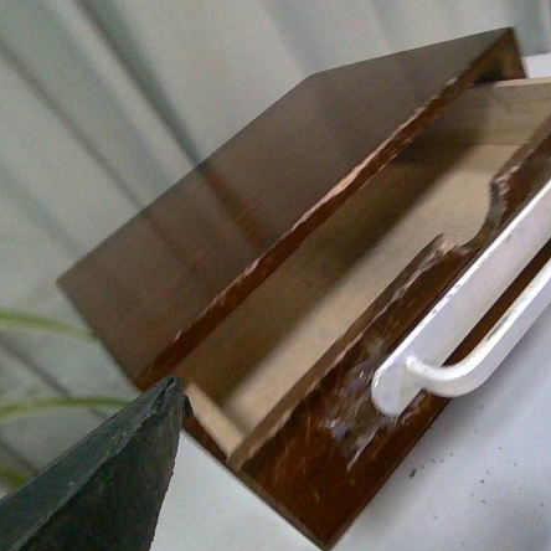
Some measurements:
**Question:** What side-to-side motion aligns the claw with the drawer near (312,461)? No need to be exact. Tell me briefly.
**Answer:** Looks like 2 cm left.

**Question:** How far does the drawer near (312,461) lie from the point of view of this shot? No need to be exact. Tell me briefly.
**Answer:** Approximately 21 cm.

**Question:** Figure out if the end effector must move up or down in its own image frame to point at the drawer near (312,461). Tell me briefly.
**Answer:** Head down to aim at the drawer near (312,461).

